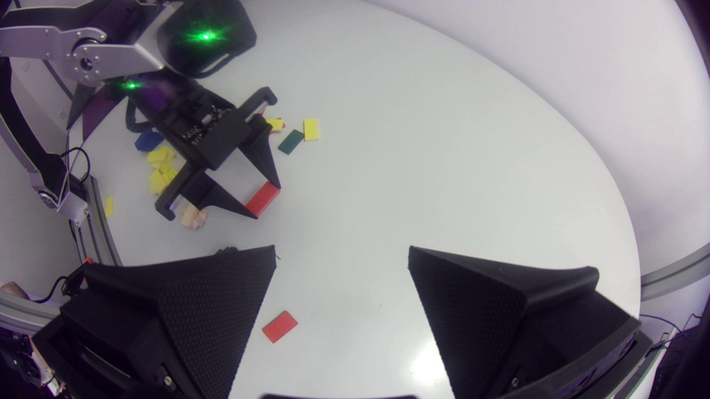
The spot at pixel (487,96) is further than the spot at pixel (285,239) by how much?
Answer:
4.9 in
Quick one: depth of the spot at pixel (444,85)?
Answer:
17.7 in
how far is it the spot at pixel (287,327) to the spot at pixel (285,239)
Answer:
4.5 in
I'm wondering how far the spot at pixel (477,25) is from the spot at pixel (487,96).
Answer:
8.8 in
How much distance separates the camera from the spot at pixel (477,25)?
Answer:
18.6 in
